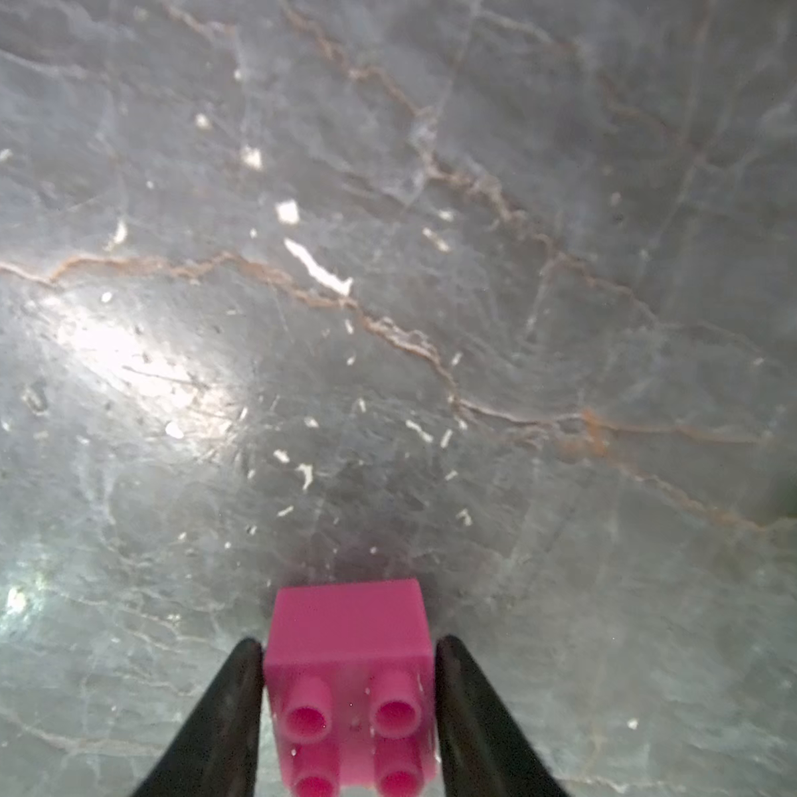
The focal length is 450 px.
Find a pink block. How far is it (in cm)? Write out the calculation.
Location: (351, 649)
Endpoints: (268, 690), (433, 687)
Apparent span = sqrt((433 - 268)**2 + (690 - 687)**2) = 165 px
Physical span ~ 3.0 cm
Depth = focal length * physical span / apparent span = 450 * 3.0 / 165 = 8.2 cm
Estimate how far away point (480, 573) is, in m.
0.10
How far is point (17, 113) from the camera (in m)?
0.07
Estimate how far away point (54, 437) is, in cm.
8.9
